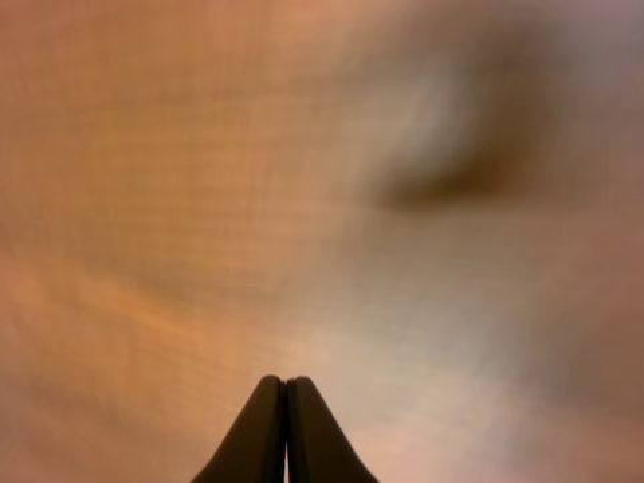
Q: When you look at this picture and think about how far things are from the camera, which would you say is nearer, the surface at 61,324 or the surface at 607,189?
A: the surface at 607,189
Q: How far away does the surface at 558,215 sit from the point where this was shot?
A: 11.1 cm
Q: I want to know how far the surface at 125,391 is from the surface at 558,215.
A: 18.2 cm
